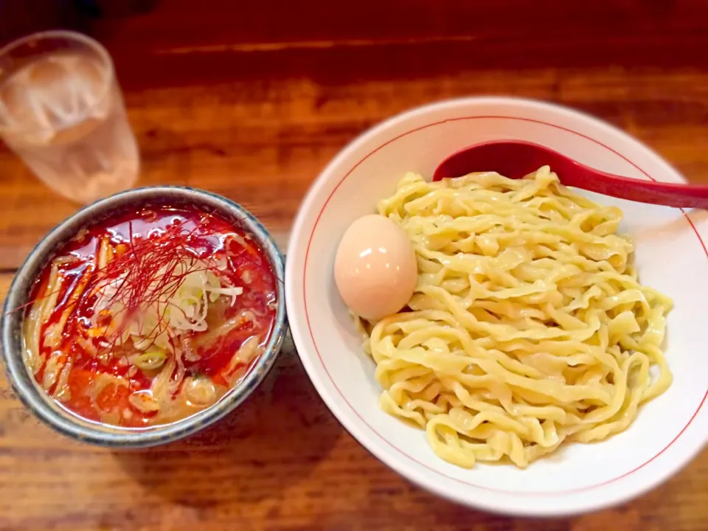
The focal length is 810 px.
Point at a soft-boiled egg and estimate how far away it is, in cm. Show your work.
Pixel: (375, 267)
Opposite edges: (373, 214), (377, 318)
Size in the image = √((377 − 373)² + (318 − 214)²) = 104 px
Actual size ≈ 5.5 cm
Depth = focal length × actual size / size in the image = 810 × 5.5 / 104 = 42.8 cm
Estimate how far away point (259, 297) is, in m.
0.451
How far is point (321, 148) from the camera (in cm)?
56.0
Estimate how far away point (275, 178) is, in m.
0.547
